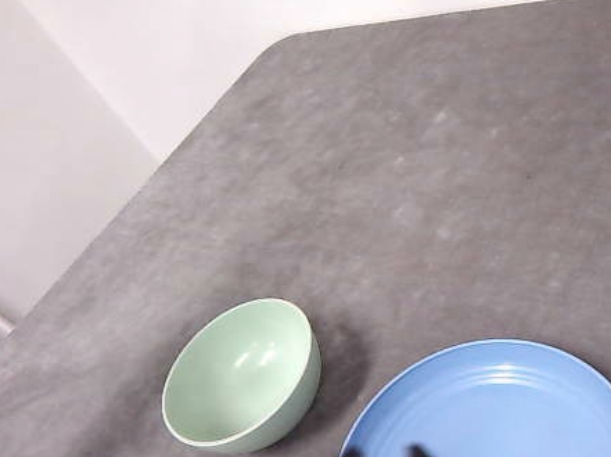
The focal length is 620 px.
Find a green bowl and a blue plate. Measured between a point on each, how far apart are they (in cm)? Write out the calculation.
Green bowl: pixel (243, 381), depth ≈ 55.5 cm
Blue plate: pixel (524, 423), depth ≈ 41.5 cm
Gap in the image plane ≈ 21.8 cm
Depth gap = 55.5 - 41.5 = 14.0 cm
Straight-line distance = √(gap in the image plane² + depth gap²) = √(21.8² + 14.0²) = 25.9 cm
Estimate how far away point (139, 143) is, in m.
1.426
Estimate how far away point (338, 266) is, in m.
0.602
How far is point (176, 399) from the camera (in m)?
0.521
